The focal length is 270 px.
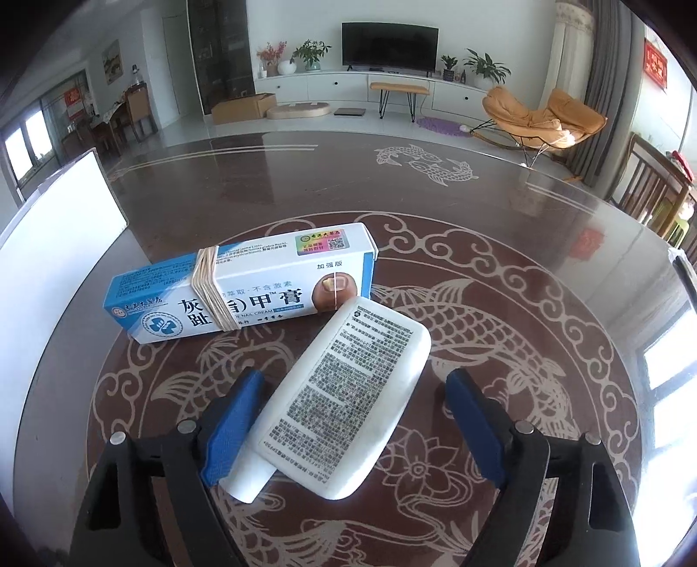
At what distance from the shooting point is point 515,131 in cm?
115.1

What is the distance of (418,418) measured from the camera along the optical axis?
0.359 feet

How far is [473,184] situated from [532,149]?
1597 millimetres

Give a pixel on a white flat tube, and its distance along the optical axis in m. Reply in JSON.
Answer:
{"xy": [343, 397], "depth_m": 0.100}

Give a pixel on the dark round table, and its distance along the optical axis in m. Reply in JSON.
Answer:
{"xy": [544, 271], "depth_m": 0.165}

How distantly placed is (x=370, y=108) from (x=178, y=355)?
2.67m

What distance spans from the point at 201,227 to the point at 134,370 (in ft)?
0.42

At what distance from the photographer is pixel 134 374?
11.6 centimetres

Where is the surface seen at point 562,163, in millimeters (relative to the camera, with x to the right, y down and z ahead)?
(1909, -1237, 1661)

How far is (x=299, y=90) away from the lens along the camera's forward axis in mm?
2020

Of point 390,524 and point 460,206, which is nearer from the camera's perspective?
point 390,524

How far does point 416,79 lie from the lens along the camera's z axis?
1.74 m

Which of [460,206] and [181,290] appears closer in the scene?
[181,290]

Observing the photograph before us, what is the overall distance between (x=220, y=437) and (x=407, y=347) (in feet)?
0.27

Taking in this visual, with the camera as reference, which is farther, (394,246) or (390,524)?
(394,246)

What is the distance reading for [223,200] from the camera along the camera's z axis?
0.22 m

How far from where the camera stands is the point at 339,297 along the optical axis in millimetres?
130

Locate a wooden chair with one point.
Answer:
(654, 192)

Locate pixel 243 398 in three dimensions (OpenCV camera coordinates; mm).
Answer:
(-42, 38, 92)

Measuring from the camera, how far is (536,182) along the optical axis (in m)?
0.26
